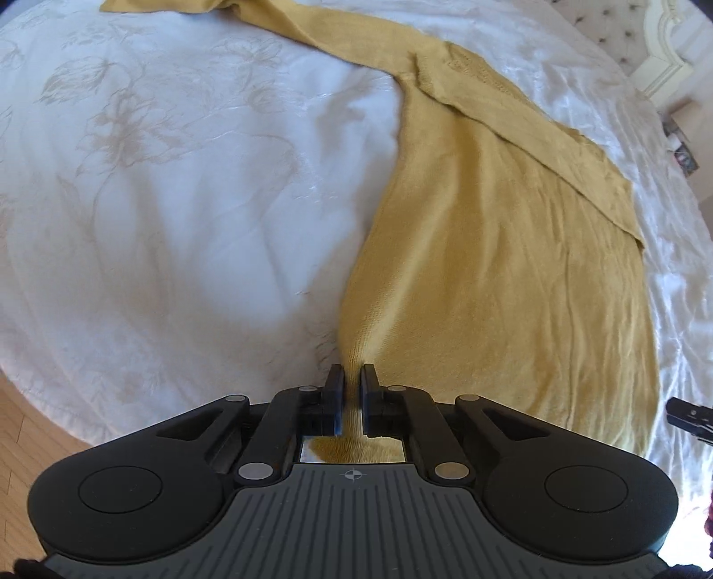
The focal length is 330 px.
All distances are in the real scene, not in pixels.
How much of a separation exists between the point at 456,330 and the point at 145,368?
169 mm

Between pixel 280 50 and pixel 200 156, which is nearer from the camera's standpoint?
pixel 200 156

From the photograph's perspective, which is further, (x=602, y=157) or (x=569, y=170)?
(x=602, y=157)

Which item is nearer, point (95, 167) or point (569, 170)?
point (95, 167)

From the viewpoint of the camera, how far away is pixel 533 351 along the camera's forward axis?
0.672ft

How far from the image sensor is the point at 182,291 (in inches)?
5.84

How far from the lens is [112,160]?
14.0 centimetres

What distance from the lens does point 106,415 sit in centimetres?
12.1

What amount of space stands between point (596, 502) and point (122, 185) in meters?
0.225

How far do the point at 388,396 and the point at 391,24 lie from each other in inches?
16.38

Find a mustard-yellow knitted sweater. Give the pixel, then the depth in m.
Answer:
(512, 249), 0.231 m

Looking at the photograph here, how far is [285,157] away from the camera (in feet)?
0.618

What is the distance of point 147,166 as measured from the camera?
5.77 inches

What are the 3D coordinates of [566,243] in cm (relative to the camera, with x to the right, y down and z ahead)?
(19.8, -5.2, 26.2)

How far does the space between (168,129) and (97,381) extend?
145mm

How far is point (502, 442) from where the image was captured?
0.224 ft

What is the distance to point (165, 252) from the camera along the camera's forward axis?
14.8 centimetres

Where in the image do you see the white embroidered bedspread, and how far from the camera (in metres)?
(178, 200), 0.152 metres

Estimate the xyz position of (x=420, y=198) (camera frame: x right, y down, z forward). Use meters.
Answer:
(0.045, -0.068, 0.214)
